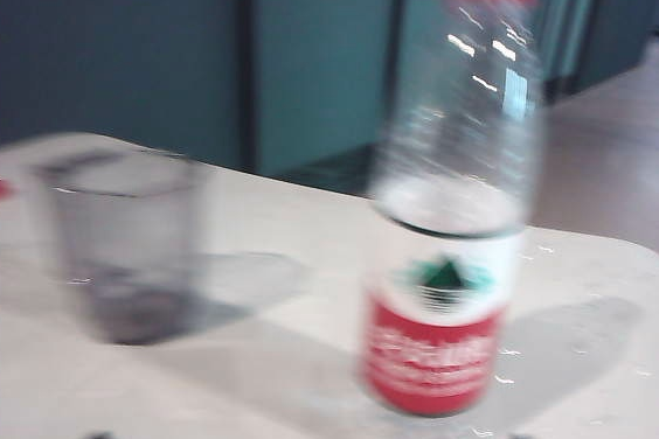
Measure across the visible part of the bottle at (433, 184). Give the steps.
Physical size ≈ 6.3 cm
Opposite edges: (374, 172), (530, 204)
Size in pixels = √((530 - 374)² + (204 - 172)²) = 159 px
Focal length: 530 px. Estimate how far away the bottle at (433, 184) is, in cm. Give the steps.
Distance from the camera = focal length × physical size / size in pixels = 530 × 6.3 / 159 = 21.0 cm
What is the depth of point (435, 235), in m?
0.201
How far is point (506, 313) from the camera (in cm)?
38.6
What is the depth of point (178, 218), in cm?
30.2
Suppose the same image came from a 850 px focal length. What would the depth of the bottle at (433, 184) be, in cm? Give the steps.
Distance from the camera = focal length × physical size / size in pixels = 850 × 6.3 / 159 = 33.7 cm
